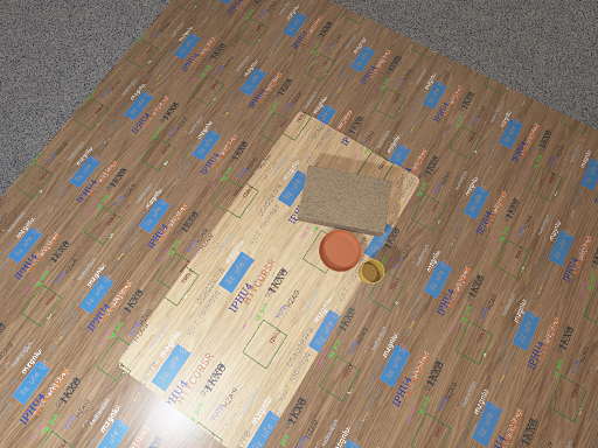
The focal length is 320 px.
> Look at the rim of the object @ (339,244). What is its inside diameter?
Around 0.077 meters.
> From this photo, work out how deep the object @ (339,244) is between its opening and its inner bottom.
Around 0.013 meters.
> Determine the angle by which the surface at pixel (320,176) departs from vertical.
Around 90°.
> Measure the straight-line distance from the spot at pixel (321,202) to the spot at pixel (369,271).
Around 0.158 meters.
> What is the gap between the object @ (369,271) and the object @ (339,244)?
Around 0.008 meters.
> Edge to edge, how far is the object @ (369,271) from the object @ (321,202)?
Around 0.053 meters.
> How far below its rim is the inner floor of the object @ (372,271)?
Around 0.038 meters.
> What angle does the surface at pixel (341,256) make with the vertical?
Around 90°.
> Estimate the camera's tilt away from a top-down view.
Around 13°.
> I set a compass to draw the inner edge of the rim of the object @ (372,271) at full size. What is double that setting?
Around 0.039 meters.
